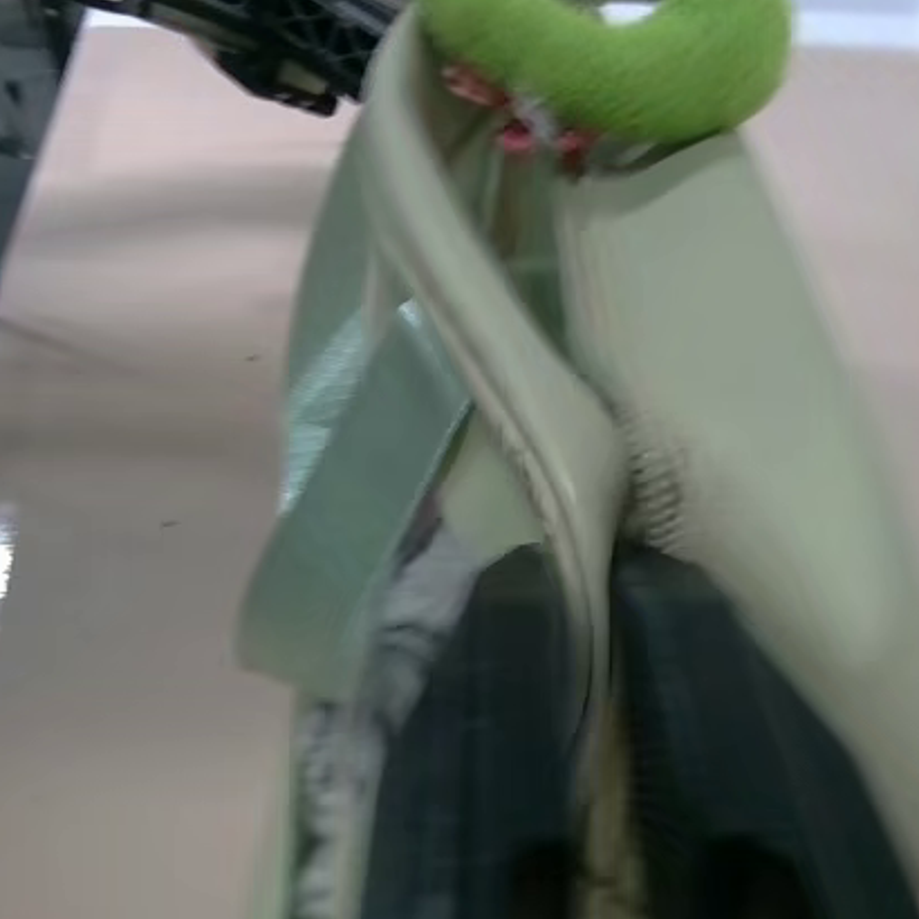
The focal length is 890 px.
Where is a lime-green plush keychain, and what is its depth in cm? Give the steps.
Pixel: (687, 72)
Edges: (438, 43), (787, 43)
Apparent size = 787 − 438 = 349 px
Real size ≈ 5.4 cm
Distance from the camera = focal length × real size ÷ apparent size = 890 × 5.4 ÷ 349 = 13.8 cm
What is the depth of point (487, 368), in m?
0.10
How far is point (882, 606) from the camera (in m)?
0.10
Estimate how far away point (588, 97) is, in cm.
13.5
